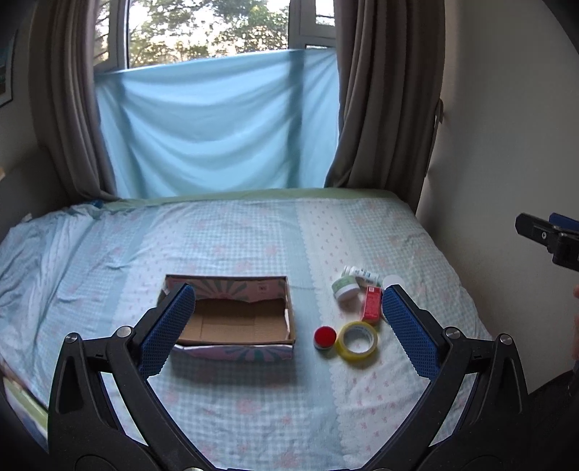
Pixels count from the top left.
Of the pair the yellow tape roll @ [356, 341] and the bed @ [253, 236], the one farther out is the bed.
The distance from the green-label jar @ [345, 287] to the red-capped jar @ [324, 337] is 13.9cm.
Compared with the red-capped jar @ [324, 337], the spot at pixel [299, 158] is farther from the lens by 66.5cm.
Seen from the camera, the red carton @ [371, 303] lies at a depth of 51.1cm.
The camera depth at the spot at pixel [230, 119] is 95.0cm.
The depth of the blue cloth @ [216, 126] is 96.2cm.
